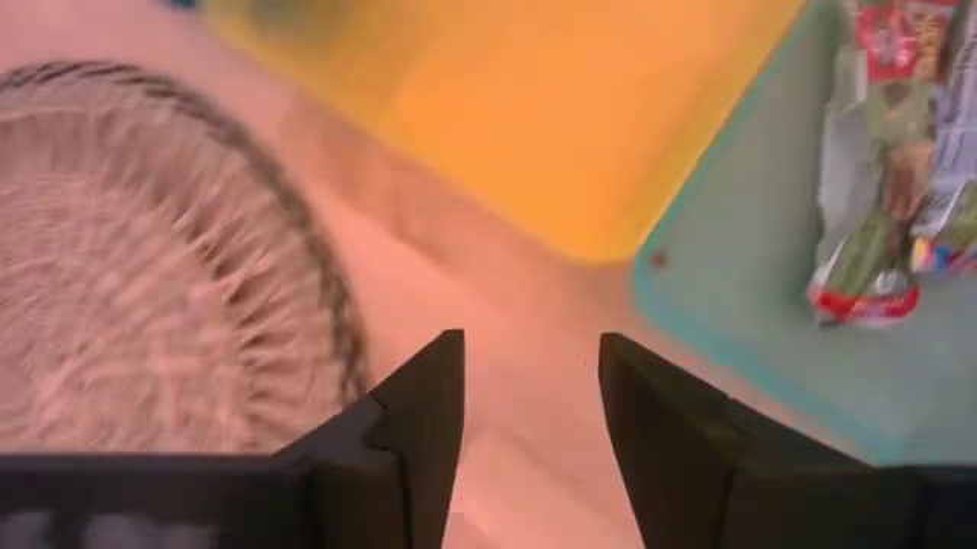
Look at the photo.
Operator: The gripper must shift which way to line up with the teal tray near (733, 290), left or right?
Robot: Right
Operator: If we only count the gripper's forward direction, how far is the teal tray near (733, 290) from the fingertips?
Robot: 9.2 cm
